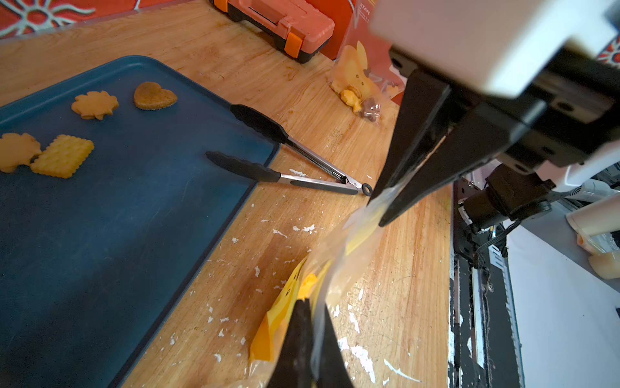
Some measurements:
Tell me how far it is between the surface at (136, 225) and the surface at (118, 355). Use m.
0.109 m
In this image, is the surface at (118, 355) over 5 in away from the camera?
yes
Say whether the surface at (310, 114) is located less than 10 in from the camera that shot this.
no
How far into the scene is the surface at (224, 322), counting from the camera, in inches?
8.7 in
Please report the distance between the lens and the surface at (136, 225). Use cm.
23.2 cm
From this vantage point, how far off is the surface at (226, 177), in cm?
29.8 cm
